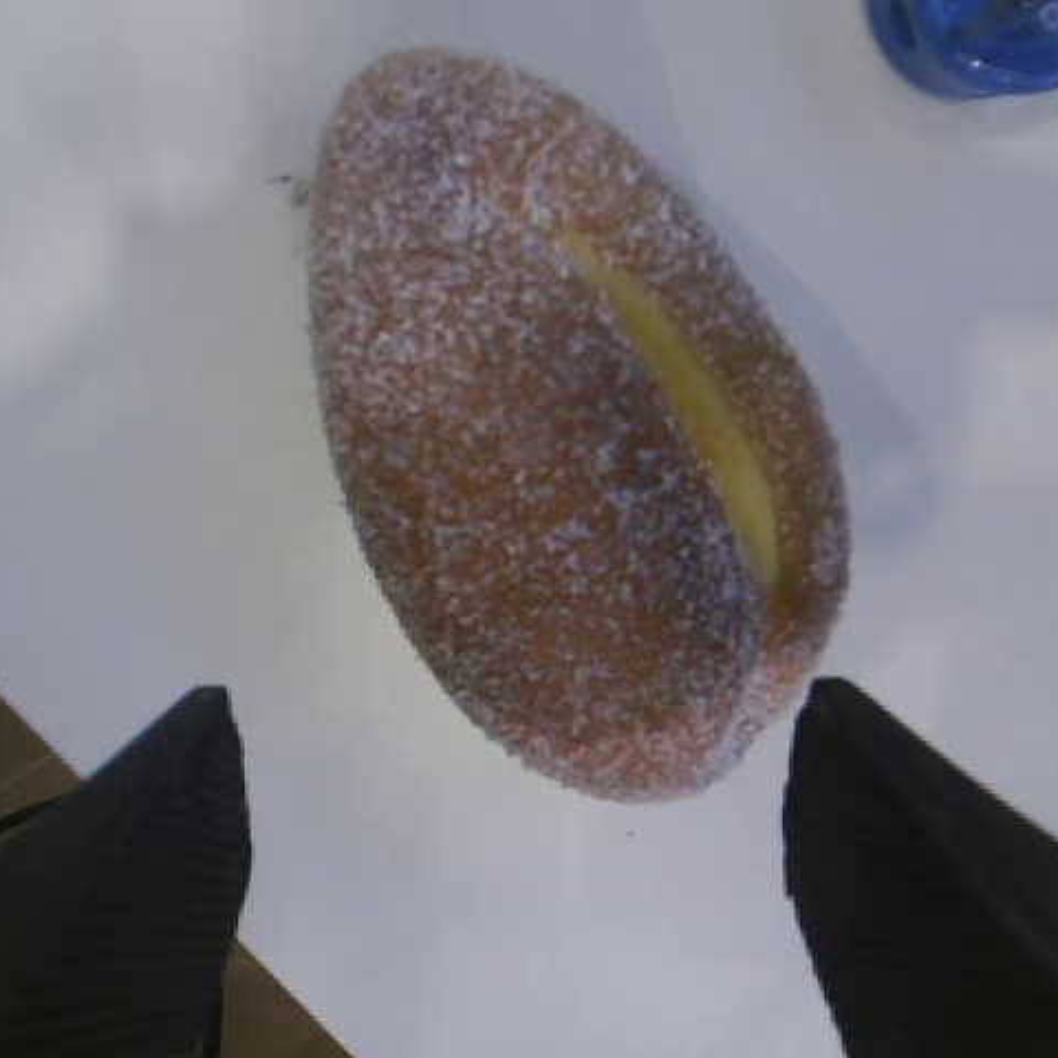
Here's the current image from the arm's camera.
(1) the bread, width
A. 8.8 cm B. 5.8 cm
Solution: B.
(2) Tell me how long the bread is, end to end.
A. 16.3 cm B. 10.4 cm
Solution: B.
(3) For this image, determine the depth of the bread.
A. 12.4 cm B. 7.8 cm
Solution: A.
